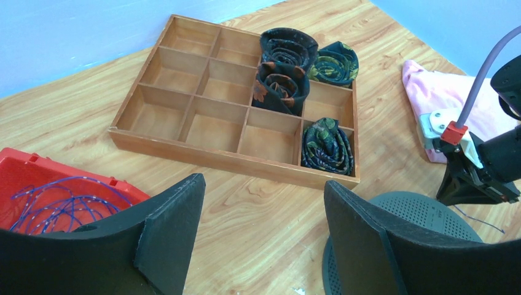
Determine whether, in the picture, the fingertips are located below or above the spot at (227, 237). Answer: above
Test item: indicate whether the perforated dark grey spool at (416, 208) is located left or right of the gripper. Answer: right
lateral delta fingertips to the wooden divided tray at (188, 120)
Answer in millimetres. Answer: 117 mm left
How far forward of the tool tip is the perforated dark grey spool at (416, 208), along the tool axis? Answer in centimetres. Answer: 8.2 cm
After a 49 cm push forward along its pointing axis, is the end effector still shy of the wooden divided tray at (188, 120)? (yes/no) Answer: no
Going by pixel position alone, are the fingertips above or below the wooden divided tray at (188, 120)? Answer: below
